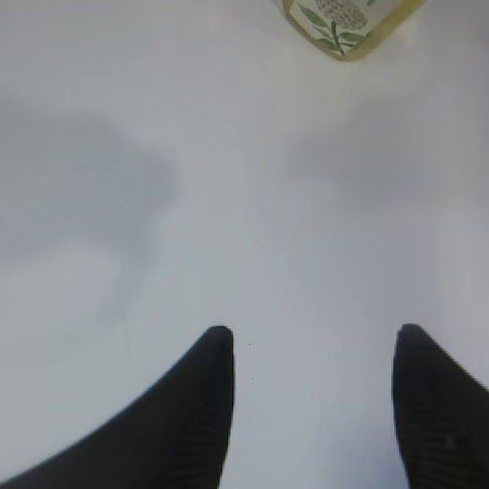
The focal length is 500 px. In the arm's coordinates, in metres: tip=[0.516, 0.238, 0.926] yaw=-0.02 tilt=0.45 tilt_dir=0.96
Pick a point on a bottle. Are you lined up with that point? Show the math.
Bottle: at (344, 28)
Going straight down, the gripper lands at: (240, 290)
Error right in the picture ≈ 0.040 m
Error up in the picture ≈ 0.121 m
Picture right, in the arm's axes = (cos(yaw), sin(yaw)) = (cos(-0.02), sin(-0.02)) = (1.000, -0.020)
Picture up, in the arm's axes = (-sin(yaw), cos(yaw)) = (0.020, 1.000)
Move = error right · picture right + error up · picture up = 0.040 · (1.000, -0.020) + 0.121 · (0.020, 1.000) = (0.042, 0.120) m
Goal = tip + move = (0.516, 0.238) + (0.042, 0.120) = (0.558, 0.358) m
Length of the move = √(0.042² + 0.120²) = 0.127 m
Lined up (within 0.02 m)? 0.127 ≥ 0.02, so no
